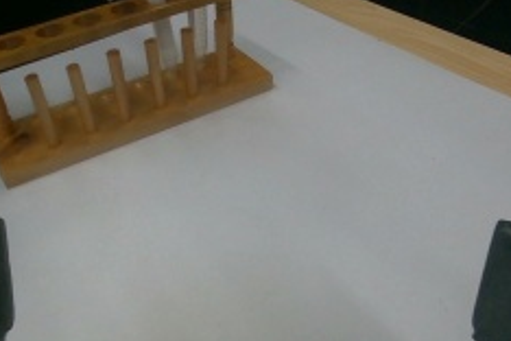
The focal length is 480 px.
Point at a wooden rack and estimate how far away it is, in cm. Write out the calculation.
Location: (38, 143)
Edges: (94, 9), (141, 136)
Span in the image = sqrt((141 - 94)^2 + (136 - 9)^2) = 135 px
Actual span: about 10.3 cm
Depth = focal length * actual span / span in the image = 480 * 10.3 / 135 = 36.6 cm
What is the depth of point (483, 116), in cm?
36.7
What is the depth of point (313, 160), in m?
0.352
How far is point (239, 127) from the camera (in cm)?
38.8
